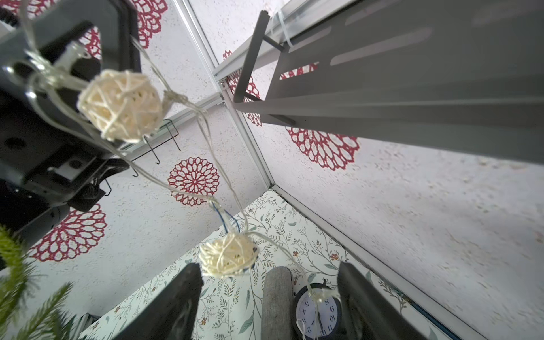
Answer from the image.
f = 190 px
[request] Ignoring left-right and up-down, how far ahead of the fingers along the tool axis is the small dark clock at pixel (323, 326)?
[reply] 0.104 m more.
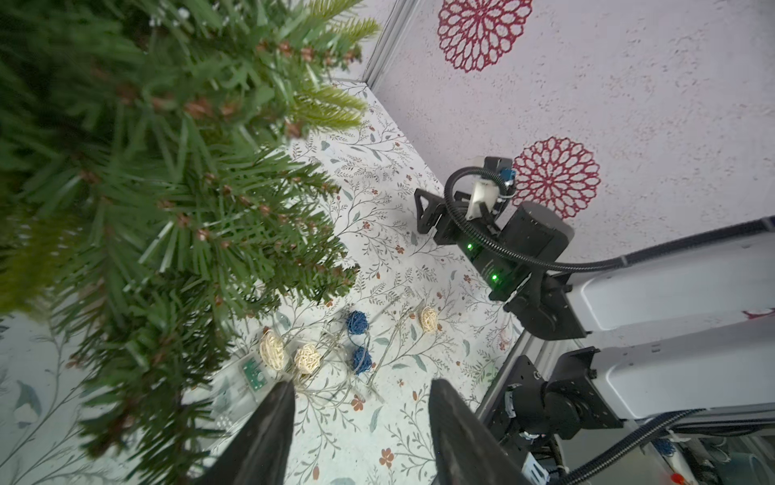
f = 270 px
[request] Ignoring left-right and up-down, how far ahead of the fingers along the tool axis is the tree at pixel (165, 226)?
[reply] 0.025 m more.
